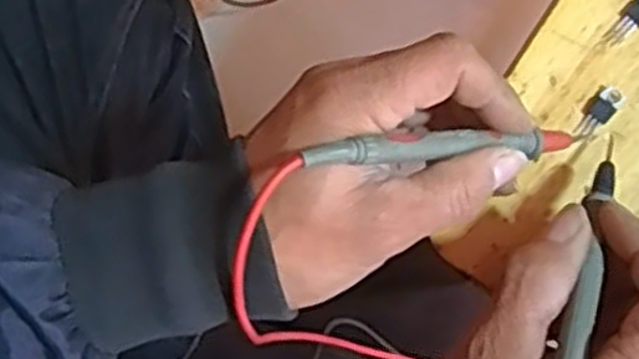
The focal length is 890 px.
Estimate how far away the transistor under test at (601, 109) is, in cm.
39.0
